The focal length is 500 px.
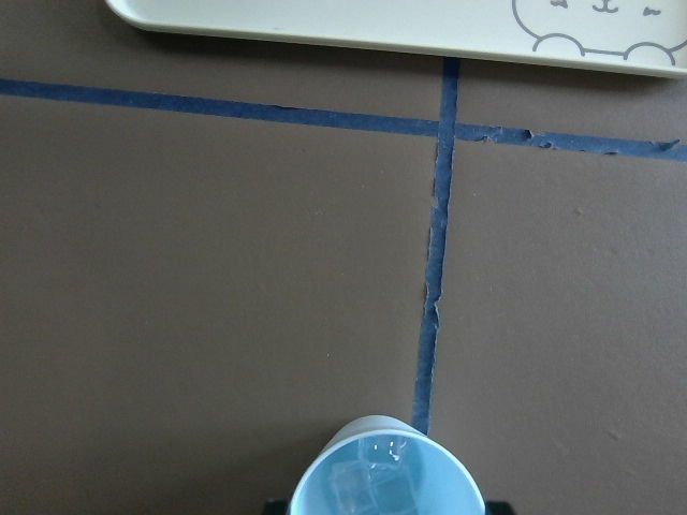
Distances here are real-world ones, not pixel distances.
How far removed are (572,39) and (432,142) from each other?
10.7cm

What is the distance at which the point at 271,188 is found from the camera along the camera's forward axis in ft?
0.954

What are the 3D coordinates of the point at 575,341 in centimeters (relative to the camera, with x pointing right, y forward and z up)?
(13.0, 27.9, -4.8)

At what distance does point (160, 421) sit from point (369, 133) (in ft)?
0.665

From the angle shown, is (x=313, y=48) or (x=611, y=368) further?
(x=313, y=48)

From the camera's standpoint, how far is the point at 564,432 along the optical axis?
0.273 meters

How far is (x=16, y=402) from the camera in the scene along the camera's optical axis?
10.94 inches

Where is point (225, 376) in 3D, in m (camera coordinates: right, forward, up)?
(-0.067, 0.278, -0.067)

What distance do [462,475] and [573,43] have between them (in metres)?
0.253

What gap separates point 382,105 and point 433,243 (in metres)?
0.087

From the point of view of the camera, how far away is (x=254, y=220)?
289mm

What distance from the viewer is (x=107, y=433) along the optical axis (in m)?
0.275

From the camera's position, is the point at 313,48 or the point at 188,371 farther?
the point at 313,48

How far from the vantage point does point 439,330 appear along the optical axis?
280 millimetres

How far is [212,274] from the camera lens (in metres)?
0.285

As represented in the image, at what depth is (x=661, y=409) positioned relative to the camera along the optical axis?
0.274 metres

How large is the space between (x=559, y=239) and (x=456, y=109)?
97 mm

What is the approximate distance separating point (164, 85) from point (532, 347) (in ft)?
0.867

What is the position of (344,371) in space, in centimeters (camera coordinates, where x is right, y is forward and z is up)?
(0.0, 27.8, -6.5)

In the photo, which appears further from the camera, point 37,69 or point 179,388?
point 37,69

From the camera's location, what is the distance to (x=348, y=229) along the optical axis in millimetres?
287
